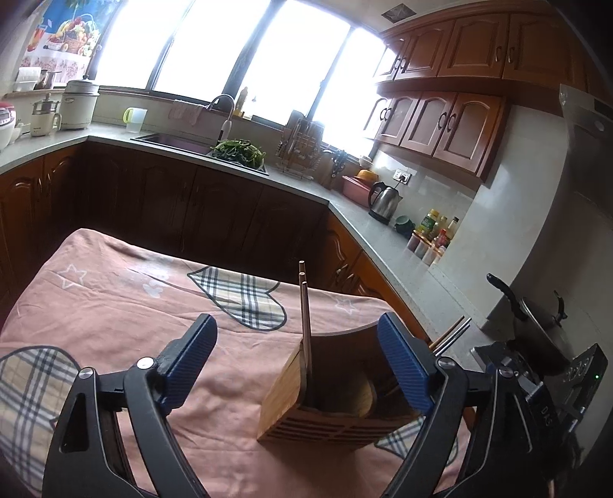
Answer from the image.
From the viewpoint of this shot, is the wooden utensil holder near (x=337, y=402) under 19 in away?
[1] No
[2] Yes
2
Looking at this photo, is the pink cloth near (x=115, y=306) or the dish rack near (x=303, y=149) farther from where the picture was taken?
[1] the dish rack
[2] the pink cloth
1
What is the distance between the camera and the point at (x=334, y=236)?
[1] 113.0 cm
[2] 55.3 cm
1
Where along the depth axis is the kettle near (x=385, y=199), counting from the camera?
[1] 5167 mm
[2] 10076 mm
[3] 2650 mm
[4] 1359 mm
4
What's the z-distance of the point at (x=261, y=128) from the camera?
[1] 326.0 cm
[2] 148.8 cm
2
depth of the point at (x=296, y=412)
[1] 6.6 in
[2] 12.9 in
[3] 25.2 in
1
